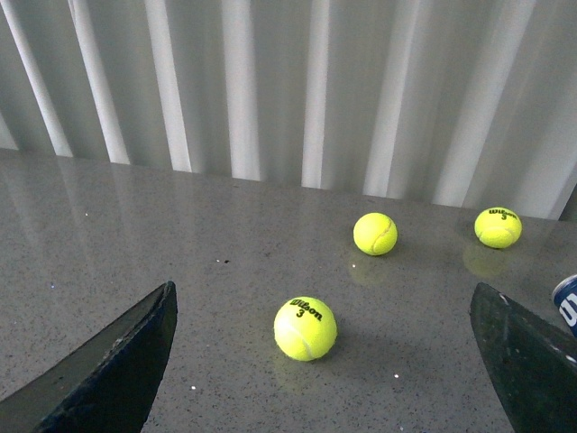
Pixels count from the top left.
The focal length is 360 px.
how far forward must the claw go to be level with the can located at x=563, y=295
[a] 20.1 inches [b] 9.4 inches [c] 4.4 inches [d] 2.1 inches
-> b
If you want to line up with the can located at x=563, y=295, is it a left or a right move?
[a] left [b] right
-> b
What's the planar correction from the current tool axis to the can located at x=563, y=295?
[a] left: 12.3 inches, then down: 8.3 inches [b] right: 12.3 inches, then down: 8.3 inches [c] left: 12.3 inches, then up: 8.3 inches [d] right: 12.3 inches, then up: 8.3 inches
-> b
